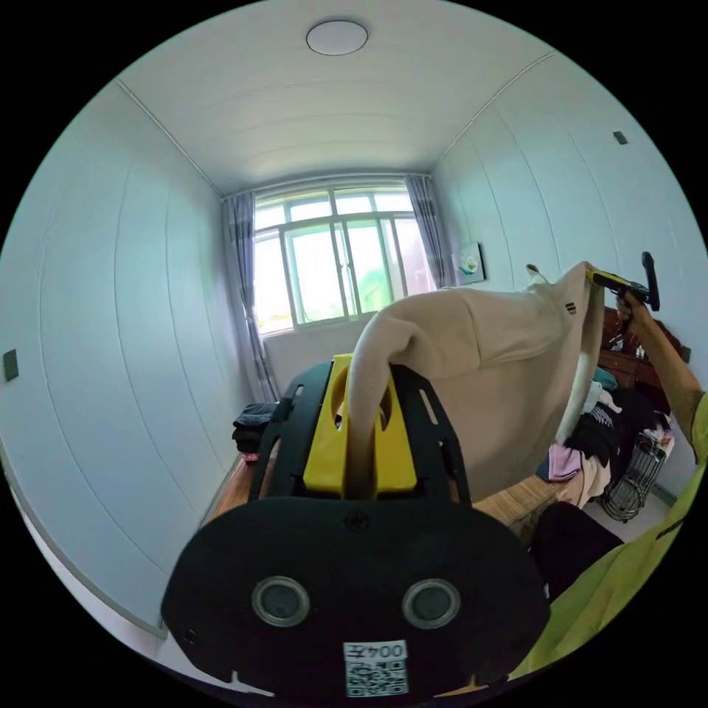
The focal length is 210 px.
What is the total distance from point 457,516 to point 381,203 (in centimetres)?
376.1

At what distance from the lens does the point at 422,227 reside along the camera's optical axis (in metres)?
2.82

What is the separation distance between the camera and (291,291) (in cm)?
280.8

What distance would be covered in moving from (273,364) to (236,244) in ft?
6.03

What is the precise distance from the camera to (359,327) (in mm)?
2953

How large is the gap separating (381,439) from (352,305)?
3.06 metres

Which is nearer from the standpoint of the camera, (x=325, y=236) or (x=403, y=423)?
(x=403, y=423)

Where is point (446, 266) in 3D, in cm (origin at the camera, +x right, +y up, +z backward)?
(148.3, 152.5, -299.7)

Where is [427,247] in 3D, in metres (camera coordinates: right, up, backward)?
(1.146, 1.796, -2.913)

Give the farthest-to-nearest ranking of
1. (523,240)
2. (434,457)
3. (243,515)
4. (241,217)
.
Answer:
(241,217), (523,240), (434,457), (243,515)

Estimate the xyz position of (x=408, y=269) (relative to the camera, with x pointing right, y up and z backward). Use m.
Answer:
(0.841, 1.444, -3.063)

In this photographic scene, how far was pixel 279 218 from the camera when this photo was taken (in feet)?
8.52

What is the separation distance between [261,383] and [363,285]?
6.848 ft

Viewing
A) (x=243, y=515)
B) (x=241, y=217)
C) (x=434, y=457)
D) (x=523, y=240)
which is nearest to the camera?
(x=243, y=515)

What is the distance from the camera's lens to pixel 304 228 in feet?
8.79

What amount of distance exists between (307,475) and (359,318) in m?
3.04

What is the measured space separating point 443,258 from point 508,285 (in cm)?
126.6

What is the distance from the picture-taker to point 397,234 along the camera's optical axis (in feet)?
9.55

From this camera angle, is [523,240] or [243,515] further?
[523,240]

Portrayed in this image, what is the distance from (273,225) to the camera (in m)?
2.59

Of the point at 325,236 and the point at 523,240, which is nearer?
the point at 523,240

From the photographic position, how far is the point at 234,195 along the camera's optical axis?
7.247 ft

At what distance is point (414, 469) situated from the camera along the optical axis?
0.07 m
